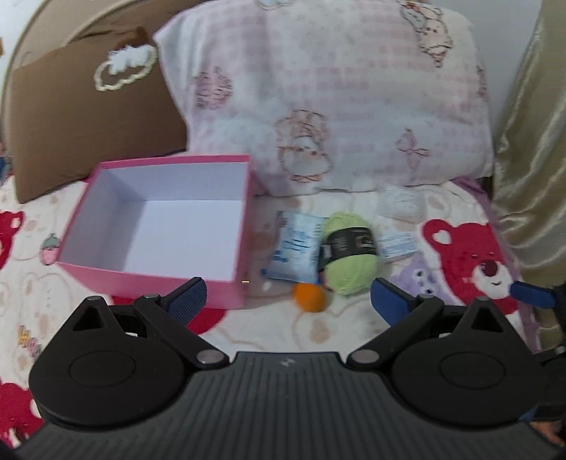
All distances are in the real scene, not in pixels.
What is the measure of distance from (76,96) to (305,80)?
1.616 feet

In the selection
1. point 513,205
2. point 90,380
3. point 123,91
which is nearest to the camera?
point 90,380

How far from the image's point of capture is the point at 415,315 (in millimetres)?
79

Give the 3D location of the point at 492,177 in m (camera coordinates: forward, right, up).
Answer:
(0.728, 0.740, 0.145)

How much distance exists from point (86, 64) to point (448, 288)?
2.760ft

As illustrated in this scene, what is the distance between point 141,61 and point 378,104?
0.46 metres

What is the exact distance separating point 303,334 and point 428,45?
21.75 inches

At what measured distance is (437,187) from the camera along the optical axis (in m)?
0.51

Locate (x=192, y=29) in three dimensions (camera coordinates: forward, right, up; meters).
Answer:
(0.345, -0.160, 0.323)

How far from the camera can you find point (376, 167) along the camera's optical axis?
46.5 centimetres

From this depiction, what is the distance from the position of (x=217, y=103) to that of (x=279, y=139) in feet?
0.41

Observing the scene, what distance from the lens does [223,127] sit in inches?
16.81

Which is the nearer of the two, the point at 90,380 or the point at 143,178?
the point at 90,380

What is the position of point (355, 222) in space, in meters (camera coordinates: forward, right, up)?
(0.374, 0.100, -0.006)

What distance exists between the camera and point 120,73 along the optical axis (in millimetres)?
391

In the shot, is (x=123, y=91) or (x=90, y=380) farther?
(x=123, y=91)

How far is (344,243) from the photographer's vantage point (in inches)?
14.10

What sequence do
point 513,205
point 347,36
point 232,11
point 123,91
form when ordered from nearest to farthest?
point 232,11 → point 347,36 → point 123,91 → point 513,205

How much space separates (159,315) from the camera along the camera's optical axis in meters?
0.08

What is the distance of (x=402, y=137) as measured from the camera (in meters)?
0.44

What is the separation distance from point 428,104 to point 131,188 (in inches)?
23.18

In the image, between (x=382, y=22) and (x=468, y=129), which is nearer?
(x=382, y=22)

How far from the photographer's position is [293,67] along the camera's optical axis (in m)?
0.39
